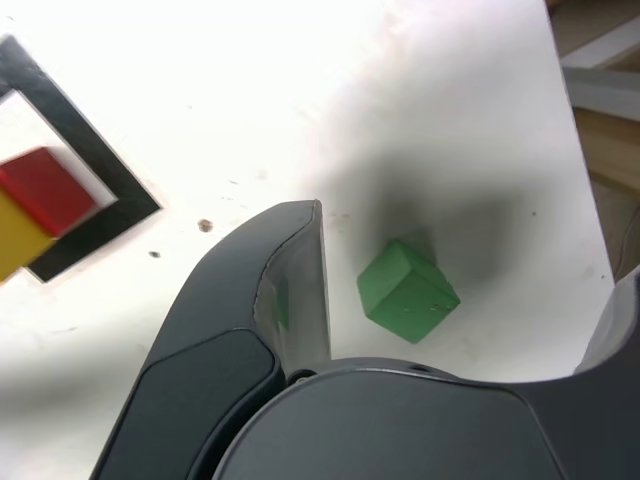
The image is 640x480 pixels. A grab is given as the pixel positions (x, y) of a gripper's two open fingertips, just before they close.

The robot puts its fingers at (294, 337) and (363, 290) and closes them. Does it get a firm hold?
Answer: No

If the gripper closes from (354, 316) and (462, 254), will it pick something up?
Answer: Yes

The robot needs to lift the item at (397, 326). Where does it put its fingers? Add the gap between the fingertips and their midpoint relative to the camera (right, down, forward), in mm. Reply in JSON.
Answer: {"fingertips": [[362, 314], [445, 246]], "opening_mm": 70, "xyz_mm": [55, 26, 250]}

